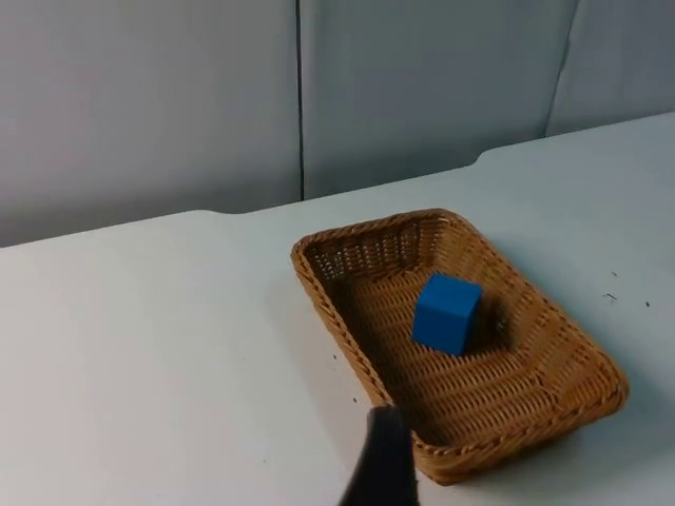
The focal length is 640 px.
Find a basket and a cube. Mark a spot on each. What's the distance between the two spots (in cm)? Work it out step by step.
Basket: pixel (548, 395), depth ≈ 57.0 cm
Cube: pixel (446, 313), depth ≈ 58.2 cm
Offset in the image plane ≈ 11.2 cm
Depth offset = 58.2 - 57.0 = 1.2 cm
Distance = √(offset in the image plane² + depth offset²) = √(11.2² + 1.2²) = 11.3 cm
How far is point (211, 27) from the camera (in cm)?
72.1
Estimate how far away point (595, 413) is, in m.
0.49
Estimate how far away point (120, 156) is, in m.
0.78
